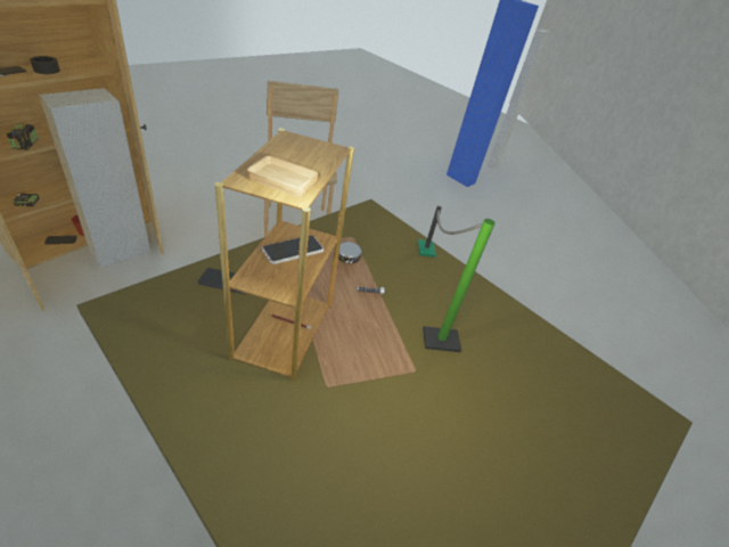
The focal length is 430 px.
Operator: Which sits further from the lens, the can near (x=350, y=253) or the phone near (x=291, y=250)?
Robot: the can
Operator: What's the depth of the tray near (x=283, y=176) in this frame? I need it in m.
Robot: around 0.85 metres
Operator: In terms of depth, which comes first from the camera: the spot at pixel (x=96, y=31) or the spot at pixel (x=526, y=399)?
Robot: the spot at pixel (x=526, y=399)
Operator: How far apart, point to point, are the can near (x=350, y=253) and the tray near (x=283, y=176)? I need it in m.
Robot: around 0.65 metres
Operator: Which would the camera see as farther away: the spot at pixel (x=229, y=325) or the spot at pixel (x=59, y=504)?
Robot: the spot at pixel (x=59, y=504)
